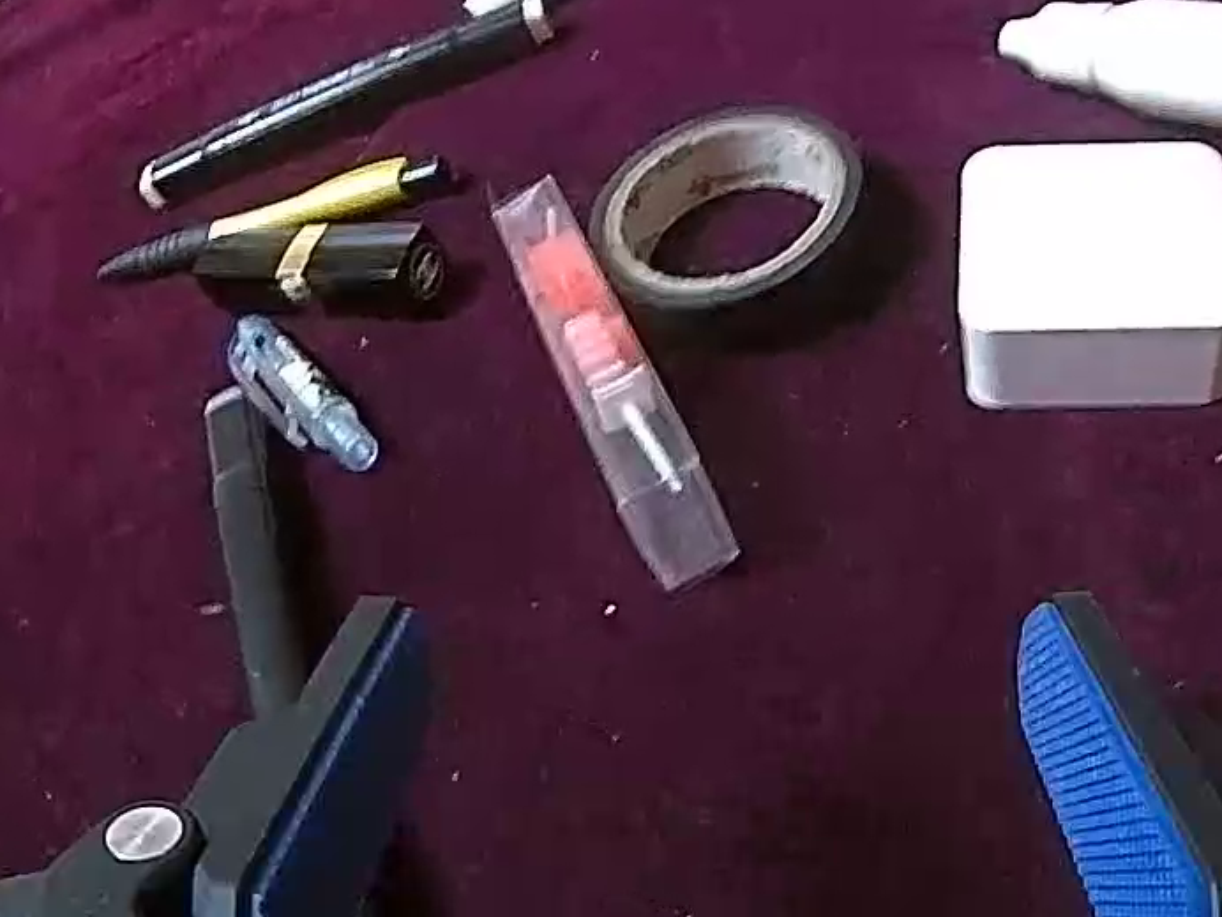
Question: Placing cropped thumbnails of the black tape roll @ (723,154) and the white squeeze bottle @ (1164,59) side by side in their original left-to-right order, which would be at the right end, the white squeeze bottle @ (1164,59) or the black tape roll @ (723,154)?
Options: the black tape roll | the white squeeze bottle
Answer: the white squeeze bottle

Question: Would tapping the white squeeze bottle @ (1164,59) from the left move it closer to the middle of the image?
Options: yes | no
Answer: no

